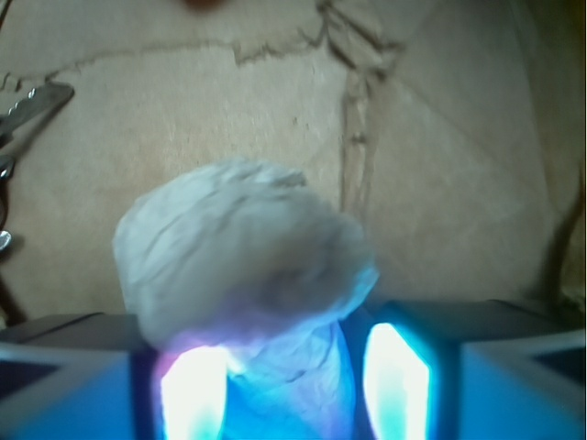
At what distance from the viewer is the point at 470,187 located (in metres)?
0.077

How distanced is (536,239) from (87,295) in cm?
12.5

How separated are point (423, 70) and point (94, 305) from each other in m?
0.110

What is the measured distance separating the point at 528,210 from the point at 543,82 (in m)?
0.034

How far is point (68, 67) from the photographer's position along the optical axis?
0.260 ft

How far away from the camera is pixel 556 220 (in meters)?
0.076

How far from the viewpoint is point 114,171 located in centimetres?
8.1

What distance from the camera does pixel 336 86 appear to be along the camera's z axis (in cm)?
7.8

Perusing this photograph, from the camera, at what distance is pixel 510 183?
76mm

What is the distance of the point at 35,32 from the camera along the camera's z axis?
0.079 m

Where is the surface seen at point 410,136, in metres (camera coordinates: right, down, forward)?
(0.034, -0.023, 0.077)

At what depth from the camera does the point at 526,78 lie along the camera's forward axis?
0.241 ft

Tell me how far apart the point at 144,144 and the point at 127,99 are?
13 mm

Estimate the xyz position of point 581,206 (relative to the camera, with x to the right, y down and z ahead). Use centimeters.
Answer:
(8.2, -0.5, 7.3)

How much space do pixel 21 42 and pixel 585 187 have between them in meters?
0.165

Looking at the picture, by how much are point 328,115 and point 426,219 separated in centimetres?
3.7

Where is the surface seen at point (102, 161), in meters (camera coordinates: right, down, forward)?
(-0.048, -0.017, 0.081)

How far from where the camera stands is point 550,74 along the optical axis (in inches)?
2.81
